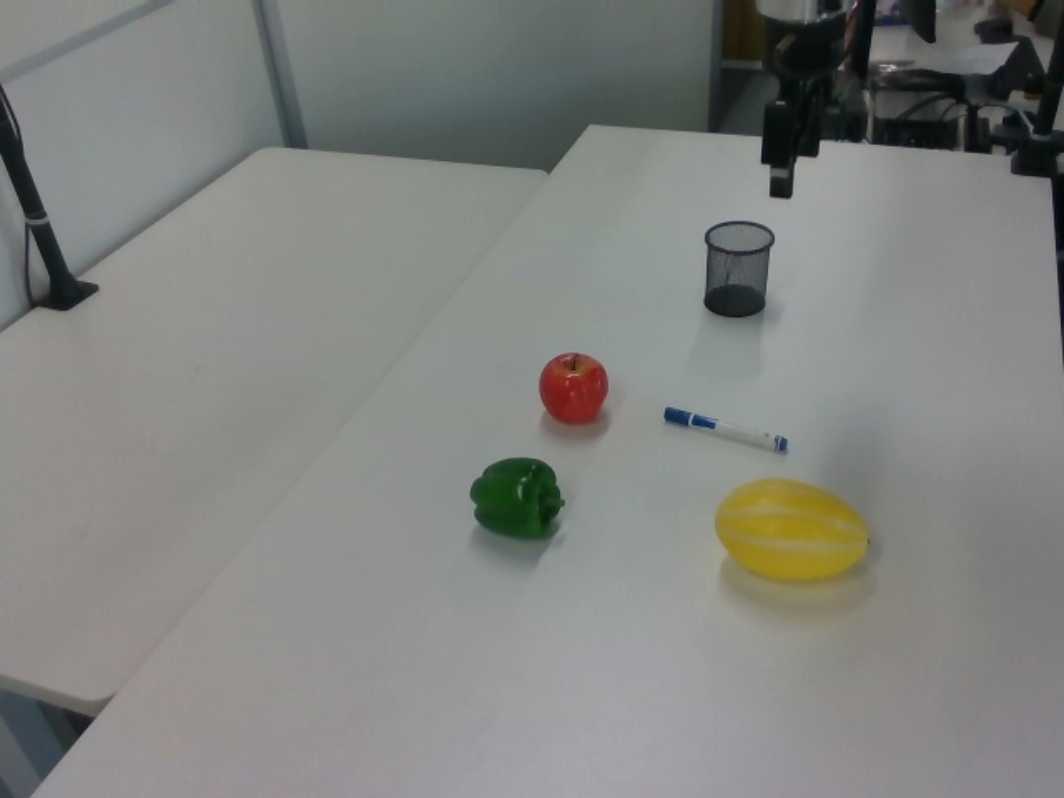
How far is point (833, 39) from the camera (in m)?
0.908
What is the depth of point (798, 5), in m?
0.882
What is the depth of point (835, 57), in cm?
92.2
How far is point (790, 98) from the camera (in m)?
0.937
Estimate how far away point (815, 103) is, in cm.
95.5
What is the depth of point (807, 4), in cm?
87.9
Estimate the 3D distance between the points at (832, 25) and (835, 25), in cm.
0.3
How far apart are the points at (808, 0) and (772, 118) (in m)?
0.104
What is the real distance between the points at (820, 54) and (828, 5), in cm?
4.5
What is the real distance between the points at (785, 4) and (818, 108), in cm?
14.5
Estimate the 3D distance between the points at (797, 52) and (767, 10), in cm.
4.6
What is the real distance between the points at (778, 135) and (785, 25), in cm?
9.7
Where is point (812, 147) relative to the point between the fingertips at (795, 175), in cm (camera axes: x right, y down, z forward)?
2.2, -3.4, 2.0
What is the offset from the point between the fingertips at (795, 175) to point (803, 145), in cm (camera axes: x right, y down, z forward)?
1.5, -3.6, 2.3
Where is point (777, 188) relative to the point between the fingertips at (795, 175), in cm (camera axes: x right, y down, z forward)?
-2.9, 2.2, -4.2
